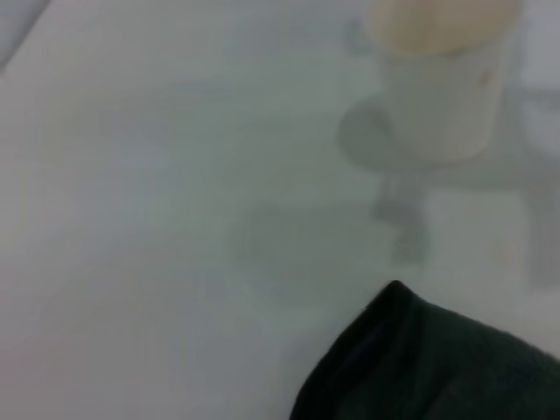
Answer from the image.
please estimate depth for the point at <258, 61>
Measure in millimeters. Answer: 383 mm
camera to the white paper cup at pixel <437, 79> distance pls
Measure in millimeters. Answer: 235 mm
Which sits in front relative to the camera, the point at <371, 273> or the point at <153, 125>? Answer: the point at <371, 273>
